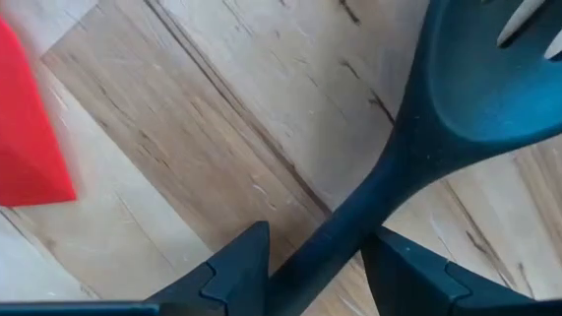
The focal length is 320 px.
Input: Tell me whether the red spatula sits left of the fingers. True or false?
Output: True.
